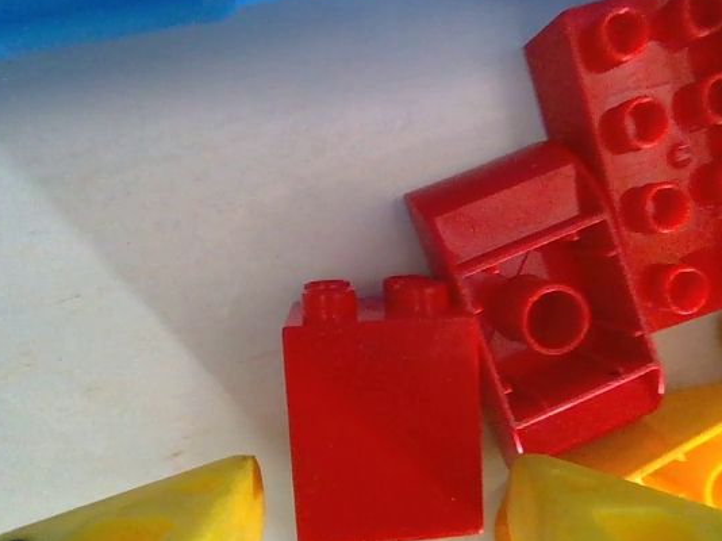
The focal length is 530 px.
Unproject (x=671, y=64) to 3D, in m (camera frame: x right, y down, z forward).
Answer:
(0.057, -0.038, 0.096)

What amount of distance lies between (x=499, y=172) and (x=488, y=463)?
0.215 ft

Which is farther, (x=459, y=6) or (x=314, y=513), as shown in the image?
(x=459, y=6)

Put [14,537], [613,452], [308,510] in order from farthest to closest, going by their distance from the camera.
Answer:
1. [613,452]
2. [308,510]
3. [14,537]

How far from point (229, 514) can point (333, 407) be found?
0.071ft

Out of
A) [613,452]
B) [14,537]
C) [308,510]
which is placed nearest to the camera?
[14,537]

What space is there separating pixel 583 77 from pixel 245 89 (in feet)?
0.217

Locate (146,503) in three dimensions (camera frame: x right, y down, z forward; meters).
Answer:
(-0.030, 0.033, 0.074)

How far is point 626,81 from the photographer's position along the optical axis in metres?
0.097

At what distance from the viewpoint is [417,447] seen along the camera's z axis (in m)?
0.086

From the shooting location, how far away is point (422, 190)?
0.108m

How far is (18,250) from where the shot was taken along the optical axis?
109mm

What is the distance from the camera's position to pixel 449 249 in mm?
96

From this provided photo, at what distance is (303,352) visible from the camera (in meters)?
0.084

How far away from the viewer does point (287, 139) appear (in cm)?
11.2

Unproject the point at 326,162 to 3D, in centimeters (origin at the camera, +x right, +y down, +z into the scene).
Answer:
(-0.7, -2.3, 11.3)

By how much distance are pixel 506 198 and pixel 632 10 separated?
3.9 centimetres

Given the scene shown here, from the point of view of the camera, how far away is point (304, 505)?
86 millimetres

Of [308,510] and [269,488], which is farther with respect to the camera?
[269,488]

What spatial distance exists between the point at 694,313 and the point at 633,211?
2.5cm

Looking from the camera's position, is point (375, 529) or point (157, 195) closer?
point (375, 529)

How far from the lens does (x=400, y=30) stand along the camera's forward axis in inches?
4.43
